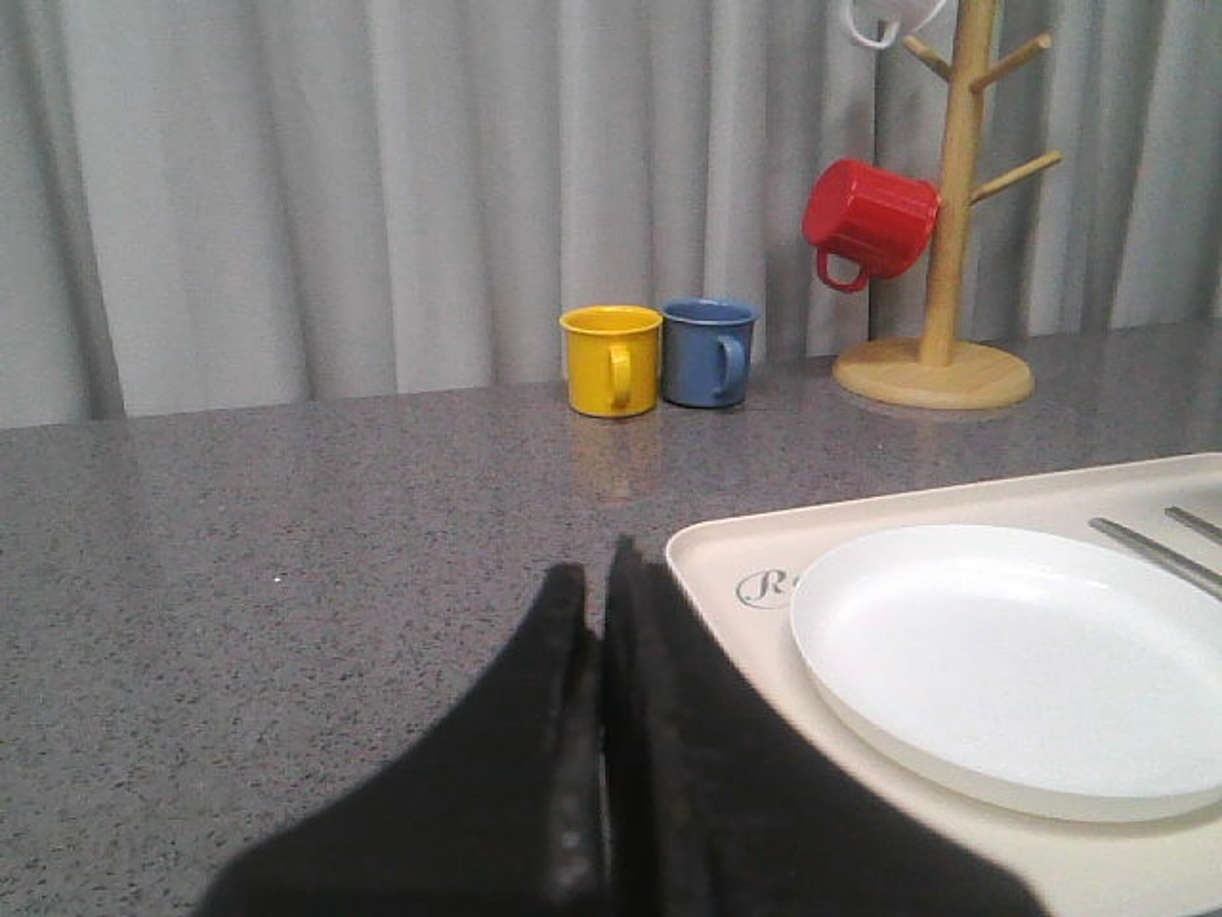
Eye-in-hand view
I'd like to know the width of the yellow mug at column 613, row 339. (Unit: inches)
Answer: A gripper closing on the yellow mug at column 613, row 339 needs an opening of about 2.6 inches.
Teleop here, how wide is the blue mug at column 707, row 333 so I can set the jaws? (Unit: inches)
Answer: The blue mug at column 707, row 333 measures 2.6 inches across.
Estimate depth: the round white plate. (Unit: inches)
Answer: The z-distance from the camera to the round white plate is 15.4 inches.
